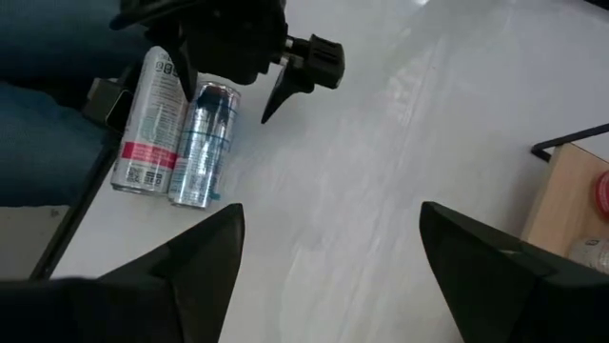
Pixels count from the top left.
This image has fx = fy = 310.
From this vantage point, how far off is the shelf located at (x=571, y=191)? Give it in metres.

approximately 0.345m

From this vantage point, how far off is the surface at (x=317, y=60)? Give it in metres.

approximately 0.249m

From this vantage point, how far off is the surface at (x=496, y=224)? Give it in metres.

approximately 0.378m

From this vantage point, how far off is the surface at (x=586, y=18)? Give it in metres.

approximately 0.441m

